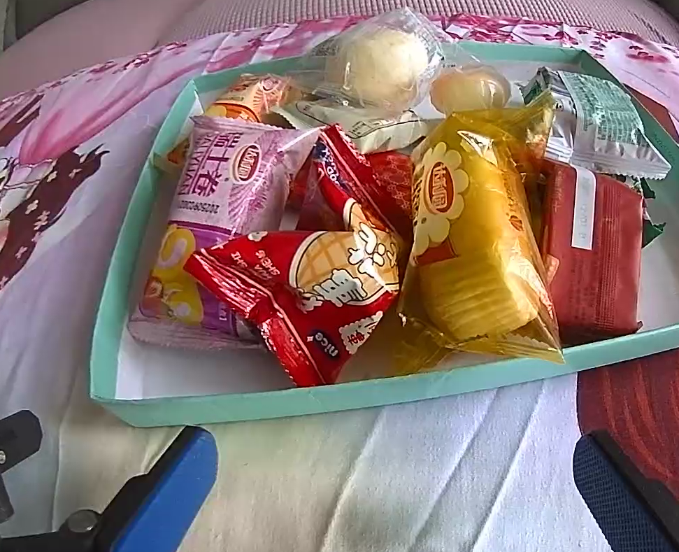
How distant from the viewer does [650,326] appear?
0.492 feet

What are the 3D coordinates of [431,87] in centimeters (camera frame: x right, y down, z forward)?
(4.9, -10.6, 22.0)

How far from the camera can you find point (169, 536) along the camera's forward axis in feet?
0.26

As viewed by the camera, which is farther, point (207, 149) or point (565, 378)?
point (207, 149)

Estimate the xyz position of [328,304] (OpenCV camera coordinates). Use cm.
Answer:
(-0.4, 0.9, 14.1)

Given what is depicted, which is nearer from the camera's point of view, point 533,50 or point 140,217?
point 140,217

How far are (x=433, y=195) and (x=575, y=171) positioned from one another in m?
0.07

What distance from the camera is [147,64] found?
0.38m

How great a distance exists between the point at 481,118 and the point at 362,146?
0.06 m

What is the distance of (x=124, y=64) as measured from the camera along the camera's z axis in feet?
1.32

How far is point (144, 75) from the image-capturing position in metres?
0.37

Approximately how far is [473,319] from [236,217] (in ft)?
0.30

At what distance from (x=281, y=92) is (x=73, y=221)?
0.16 meters

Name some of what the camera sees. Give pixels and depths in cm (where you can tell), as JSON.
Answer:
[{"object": "clear-wrapped round pale bun", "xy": [380, 64]}, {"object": "flat dark red packet", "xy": [591, 243], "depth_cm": 14.1}, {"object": "red waffle-biscuit packet", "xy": [308, 293], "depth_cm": 13.7}]

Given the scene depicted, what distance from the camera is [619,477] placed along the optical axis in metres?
0.07

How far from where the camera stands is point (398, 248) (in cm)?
14.6

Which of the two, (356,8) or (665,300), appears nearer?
(665,300)

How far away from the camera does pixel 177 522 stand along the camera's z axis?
0.270 feet
